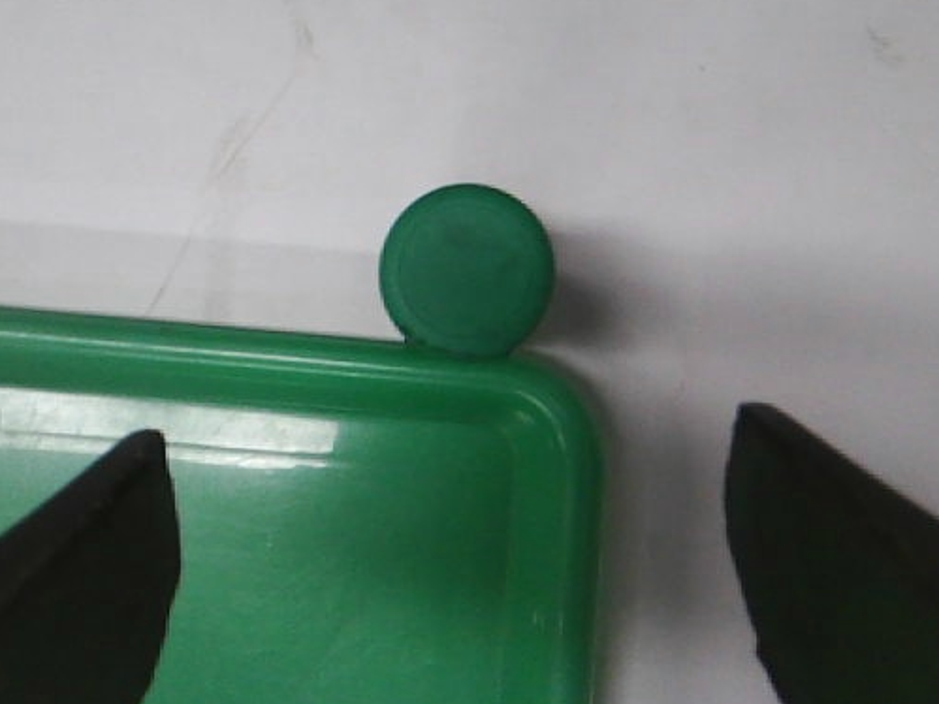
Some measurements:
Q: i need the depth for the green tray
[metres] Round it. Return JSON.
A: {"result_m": 0.27}
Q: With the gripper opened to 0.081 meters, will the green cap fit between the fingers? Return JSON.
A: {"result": true}
